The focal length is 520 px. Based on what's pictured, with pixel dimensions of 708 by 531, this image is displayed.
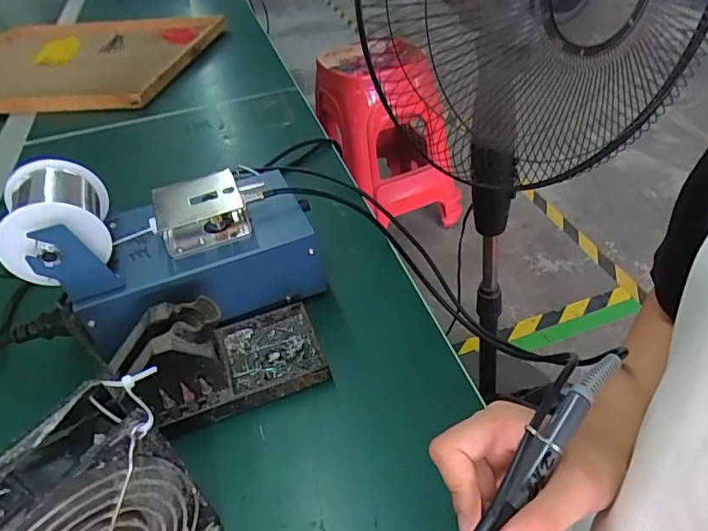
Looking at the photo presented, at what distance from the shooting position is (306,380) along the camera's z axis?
38.1 centimetres

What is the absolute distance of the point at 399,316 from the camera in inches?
17.54

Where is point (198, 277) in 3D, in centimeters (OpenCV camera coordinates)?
(-11.5, 0.9, 39.6)

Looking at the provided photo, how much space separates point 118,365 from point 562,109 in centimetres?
52.0

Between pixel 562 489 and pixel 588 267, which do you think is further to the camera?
pixel 588 267

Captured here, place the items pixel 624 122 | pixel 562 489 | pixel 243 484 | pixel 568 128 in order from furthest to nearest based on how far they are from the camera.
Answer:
pixel 568 128, pixel 624 122, pixel 243 484, pixel 562 489

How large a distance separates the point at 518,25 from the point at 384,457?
373 mm

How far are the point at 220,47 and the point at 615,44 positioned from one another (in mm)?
818

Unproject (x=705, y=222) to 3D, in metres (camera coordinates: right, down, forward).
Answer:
(0.188, -0.023, 0.264)

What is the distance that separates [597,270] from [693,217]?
1.353m

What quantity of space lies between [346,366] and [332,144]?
13.86 inches

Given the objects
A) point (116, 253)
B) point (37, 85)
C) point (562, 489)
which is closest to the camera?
point (562, 489)

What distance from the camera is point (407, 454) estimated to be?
1.117ft

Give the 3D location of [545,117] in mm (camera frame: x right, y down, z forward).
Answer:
(229, -176, 603)

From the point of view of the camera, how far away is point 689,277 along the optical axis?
10.91 inches

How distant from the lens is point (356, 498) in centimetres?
32.1

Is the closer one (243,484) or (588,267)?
(243,484)

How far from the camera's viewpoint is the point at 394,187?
157.6cm

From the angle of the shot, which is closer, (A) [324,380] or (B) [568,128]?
(A) [324,380]

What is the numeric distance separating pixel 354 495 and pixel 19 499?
177 millimetres

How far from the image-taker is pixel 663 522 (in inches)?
8.46

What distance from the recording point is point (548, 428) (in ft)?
0.830

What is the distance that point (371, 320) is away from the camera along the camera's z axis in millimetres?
439
